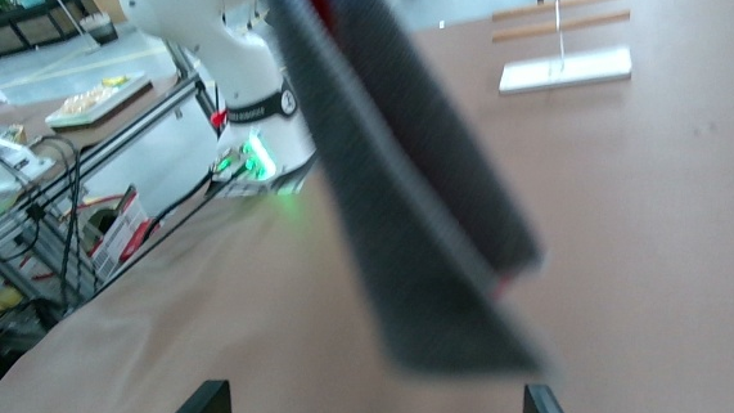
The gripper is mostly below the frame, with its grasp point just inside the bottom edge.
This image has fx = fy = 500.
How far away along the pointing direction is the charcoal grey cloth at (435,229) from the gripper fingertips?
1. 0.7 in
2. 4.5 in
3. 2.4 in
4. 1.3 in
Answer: 3.
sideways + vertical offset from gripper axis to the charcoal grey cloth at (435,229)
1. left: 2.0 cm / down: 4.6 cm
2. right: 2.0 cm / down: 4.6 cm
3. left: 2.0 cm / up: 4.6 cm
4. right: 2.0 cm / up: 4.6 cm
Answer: 4.
